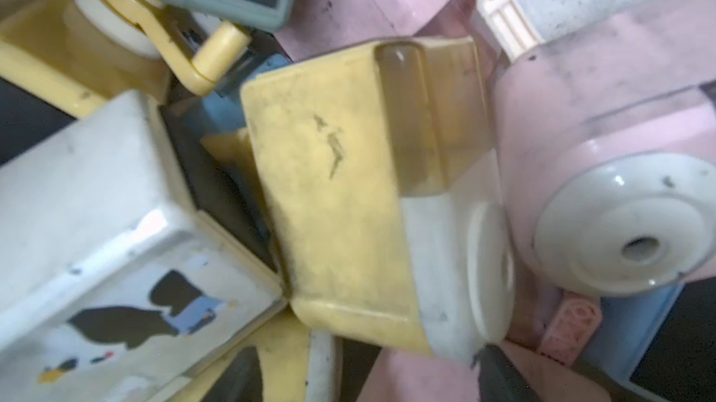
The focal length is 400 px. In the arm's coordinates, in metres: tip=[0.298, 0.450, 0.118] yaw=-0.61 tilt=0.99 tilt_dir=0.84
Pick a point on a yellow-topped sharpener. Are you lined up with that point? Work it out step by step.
Yellow-topped sharpener: at (368, 121)
Going straight down, the gripper lands at: (349, 373)
Offset right in the picture ~ -0.006 m (as if seen from straight overhead; perspective puts the point's pixel right of the landing spot)
Offset up in the picture ~ 0.048 m
Picture right, in the arm's axes = (cos(yaw), sin(yaw)) = (cos(-0.61), sin(-0.61)) = (0.820, -0.573)
Picture up, in the arm's axes = (-sin(yaw), cos(yaw)) = (0.573, 0.820)
Move = offset right * picture right + offset up * picture up = -0.006 * (0.820, -0.573) + 0.048 * (0.573, 0.820) = (0.023, 0.043) m
Target = tip + move = (0.298, 0.450) + (0.023, 0.043) = (0.321, 0.493) m
Length of the move = sqrt(0.023**2 + 0.043**2) = 0.049 m
Lined up (within 0.02 m)? 0.049 >= 0.02, so no
